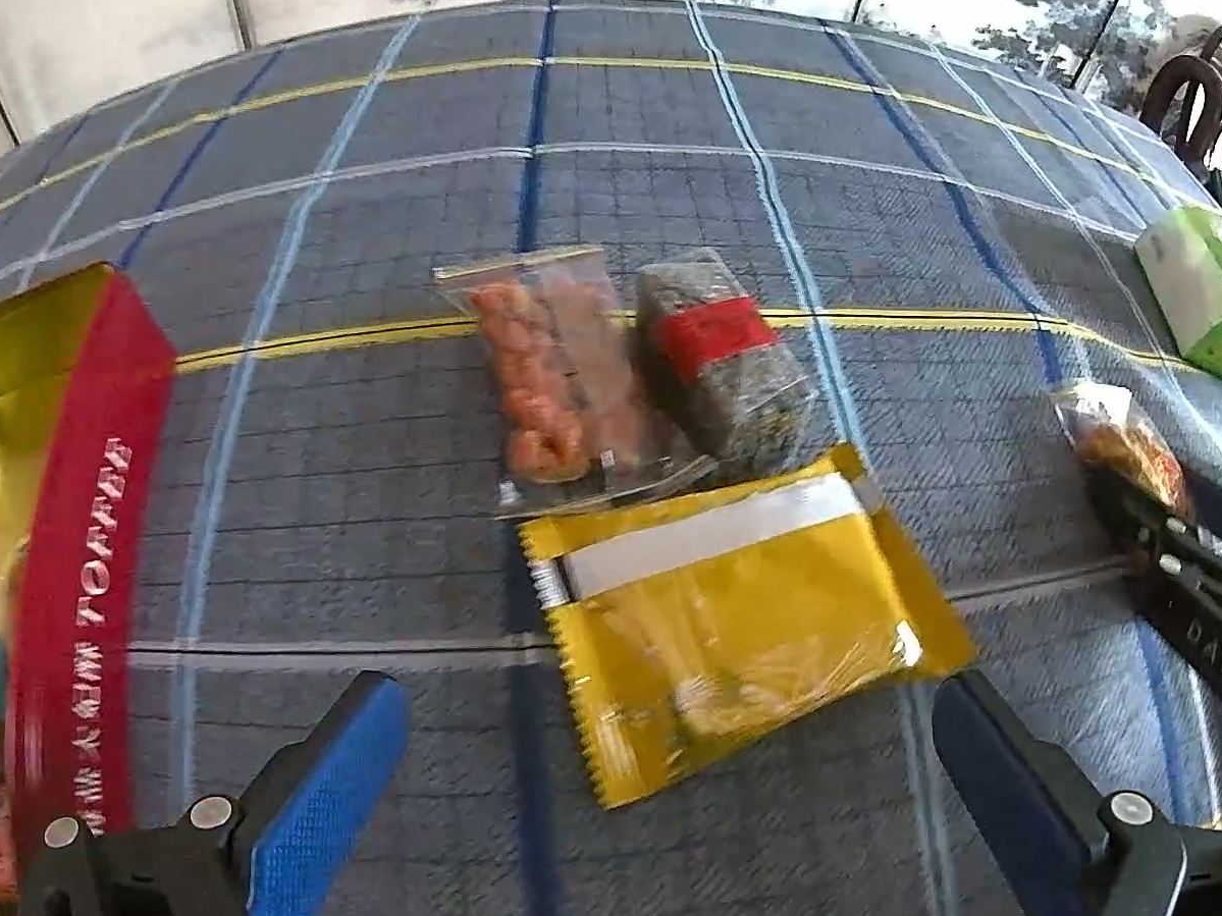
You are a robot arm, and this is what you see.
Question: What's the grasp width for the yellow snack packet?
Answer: 5.9 centimetres

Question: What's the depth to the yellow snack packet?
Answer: 14.6 centimetres

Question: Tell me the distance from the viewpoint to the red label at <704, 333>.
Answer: 16.2 centimetres

